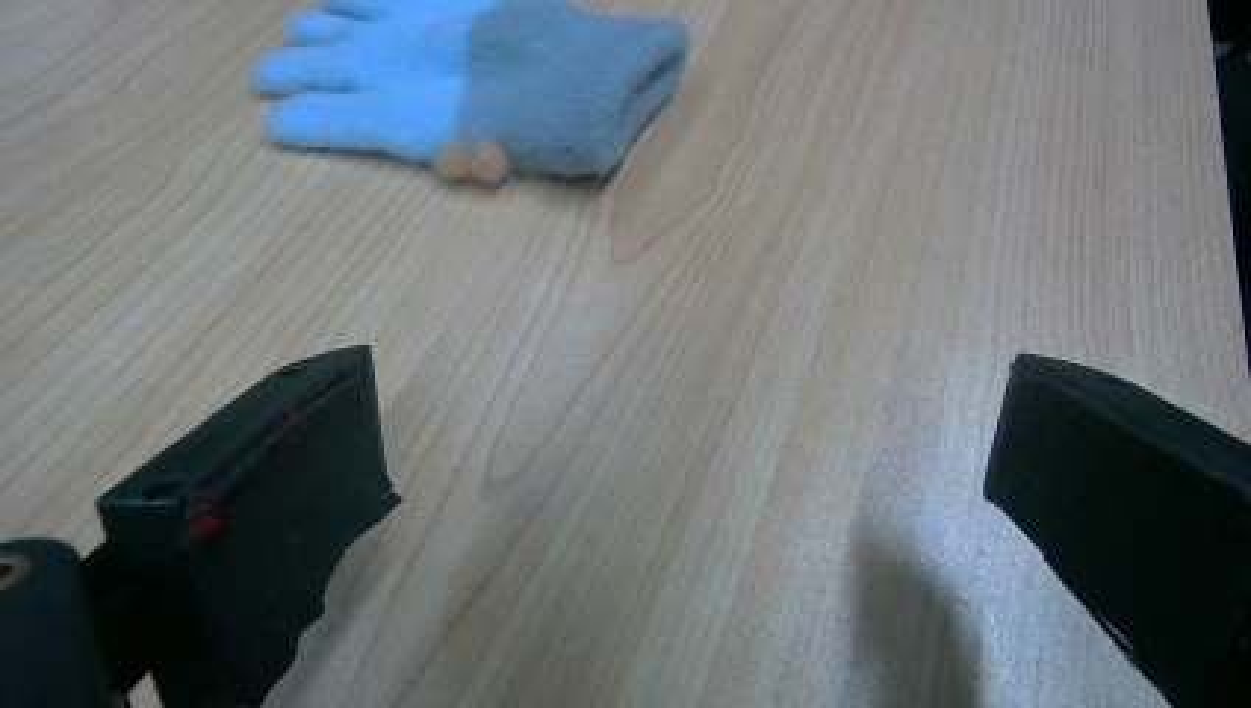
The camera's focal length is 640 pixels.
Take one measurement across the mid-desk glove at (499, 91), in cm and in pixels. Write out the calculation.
True size: about 12.6 cm
Edge pixels: (255, 91), (671, 91)
Size in the image = 671 - 255 = 416 px
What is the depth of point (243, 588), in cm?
6.3
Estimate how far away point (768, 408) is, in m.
0.125
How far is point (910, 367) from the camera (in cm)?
12.9
